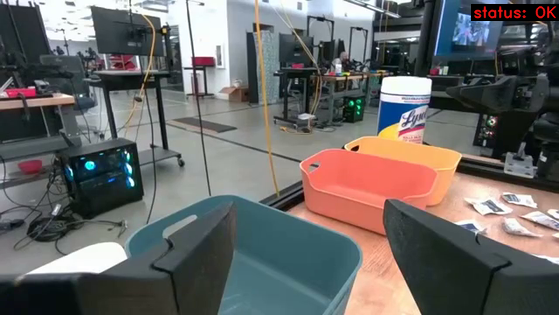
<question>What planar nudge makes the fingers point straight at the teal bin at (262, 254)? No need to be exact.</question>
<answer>left by 3 centimeters, down by 17 centimeters</answer>
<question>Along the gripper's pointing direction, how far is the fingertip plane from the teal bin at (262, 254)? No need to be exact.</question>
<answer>about 19 centimeters</answer>
